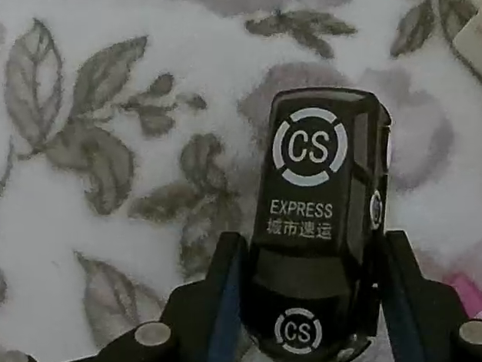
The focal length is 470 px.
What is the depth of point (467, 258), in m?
0.138
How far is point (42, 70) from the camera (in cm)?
14.9
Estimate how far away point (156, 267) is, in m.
0.131
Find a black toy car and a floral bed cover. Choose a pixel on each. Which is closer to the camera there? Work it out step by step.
Black toy car: at (322, 212), depth ≈ 10.5 cm
Floral bed cover: at (3, 58), depth ≈ 14.9 cm
Compare the depths: 10.5 < 14.9
Closer: black toy car
